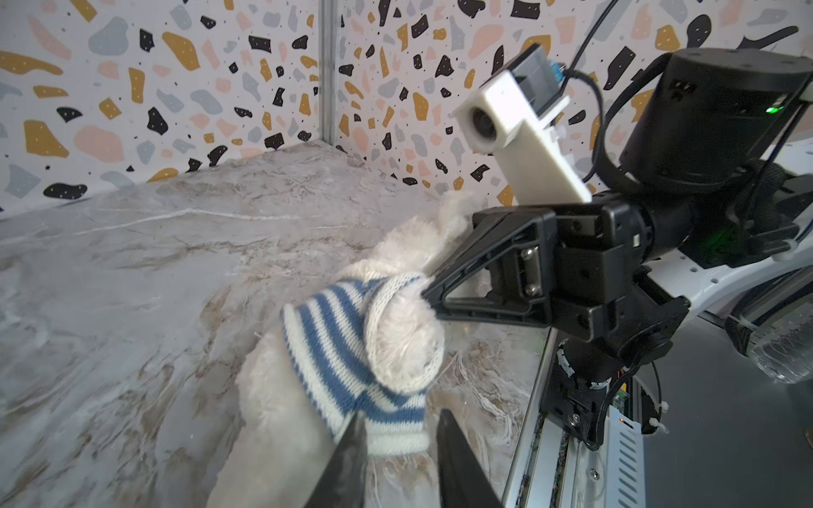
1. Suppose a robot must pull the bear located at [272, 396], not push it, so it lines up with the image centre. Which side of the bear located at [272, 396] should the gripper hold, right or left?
Right
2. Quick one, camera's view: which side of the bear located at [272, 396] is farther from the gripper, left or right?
Left
